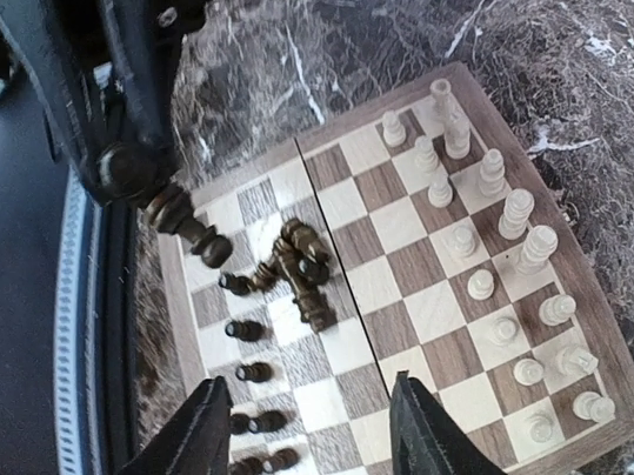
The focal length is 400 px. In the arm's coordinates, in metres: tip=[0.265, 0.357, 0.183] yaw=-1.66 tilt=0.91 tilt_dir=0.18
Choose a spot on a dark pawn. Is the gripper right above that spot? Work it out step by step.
Dark pawn: at (247, 330)
Going straight down, the gripper lands at: (392, 375)
Error right in the picture ≈ -0.092 m
Error up in the picture ≈ 0.031 m
Picture right, in the arm's axes = (cos(yaw), sin(yaw)) = (cos(-1.66), sin(-1.66)) = (-0.089, -0.996)
Picture up, in the arm's axes = (-sin(yaw), cos(yaw)) = (0.996, -0.089)
Move = error right × picture right + error up × picture up = -0.092 × (-0.089, -0.996) + 0.031 × (0.996, -0.089) = (0.039, 0.089) m
Target = tip + move = (0.265, 0.357) + (0.039, 0.089) = (0.304, 0.446) m
Length of the move = √(0.039² + 0.089²) = 0.097 m
Lined up (within 0.02 m)? 0.097 ≥ 0.02, so no
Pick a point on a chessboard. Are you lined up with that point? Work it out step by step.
Chessboard: at (407, 315)
Going straight down, the gripper lands at: (392, 375)
Error right in the picture ≈ 0.011 m
Error up in the picture ≈ 0.036 m
Picture right, in the arm's axes = (cos(yaw), sin(yaw)) = (cos(-1.66), sin(-1.66)) = (-0.089, -0.996)
Picture up, in the arm's axes = (-sin(yaw), cos(yaw)) = (0.996, -0.089)
Move = error right × picture right + error up × picture up = 0.011 × (-0.089, -0.996) + 0.036 × (0.996, -0.089) = (0.035, -0.014) m
Target = tip + move = (0.265, 0.357) + (0.035, -0.014) = (0.300, 0.343) m
Length of the move = √(0.035² + (-0.014)²) = 0.038 m
Lined up (within 0.02 m)? 0.038 ≥ 0.02, so no
